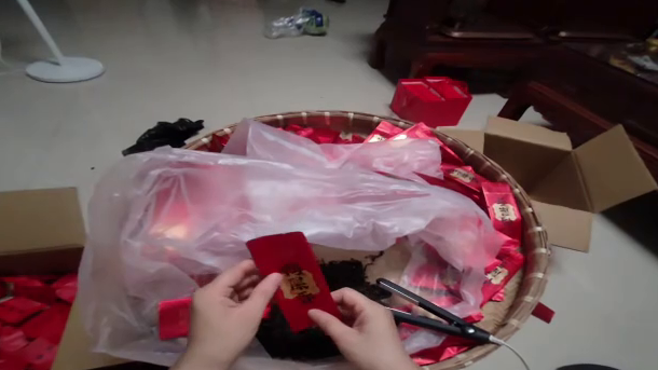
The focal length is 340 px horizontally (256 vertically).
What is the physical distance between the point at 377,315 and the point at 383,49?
2234mm

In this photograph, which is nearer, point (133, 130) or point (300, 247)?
point (300, 247)

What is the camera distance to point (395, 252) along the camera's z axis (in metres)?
0.53

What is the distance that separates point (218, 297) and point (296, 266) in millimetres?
77

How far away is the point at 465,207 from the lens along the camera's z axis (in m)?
0.46

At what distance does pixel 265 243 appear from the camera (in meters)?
0.30

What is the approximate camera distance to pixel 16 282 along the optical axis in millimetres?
651

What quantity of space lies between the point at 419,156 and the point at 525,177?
77.9 centimetres

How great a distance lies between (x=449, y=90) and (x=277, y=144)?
1460 millimetres

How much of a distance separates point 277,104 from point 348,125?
125.2 cm

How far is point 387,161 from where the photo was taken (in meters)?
0.56

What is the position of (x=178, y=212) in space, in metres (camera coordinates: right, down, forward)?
(-0.156, 0.039, 0.350)

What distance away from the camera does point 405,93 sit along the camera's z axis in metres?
1.64

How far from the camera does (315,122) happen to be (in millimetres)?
778

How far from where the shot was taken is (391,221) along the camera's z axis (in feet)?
1.37

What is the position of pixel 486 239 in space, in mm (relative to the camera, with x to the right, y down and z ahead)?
(216, 99, 449)

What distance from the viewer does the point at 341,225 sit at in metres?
0.39

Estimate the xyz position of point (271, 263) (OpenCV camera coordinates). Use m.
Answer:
(-0.054, 0.098, 0.309)

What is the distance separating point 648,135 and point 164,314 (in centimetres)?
154.9
